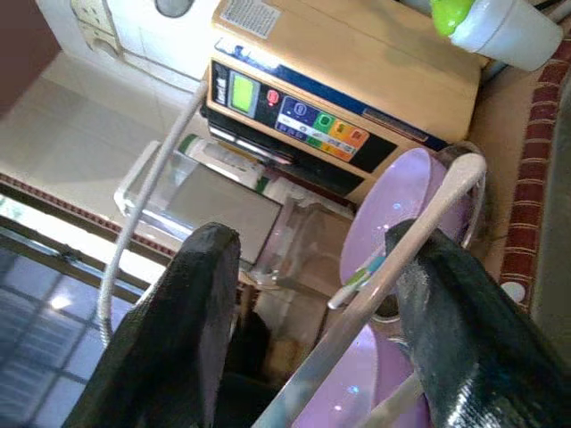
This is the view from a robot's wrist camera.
Q1. how far the surface at column 343, row 386 from the surface at column 537, row 315
A1. around 163 mm

Q2. Does the white handle at column 393, row 268 fall at a range of less than 40 mm from the camera? Return a boolean.
A2. false

Q3. How far does the surface at column 343, row 386 lie from the point of view of this shot?
A3. around 308 mm

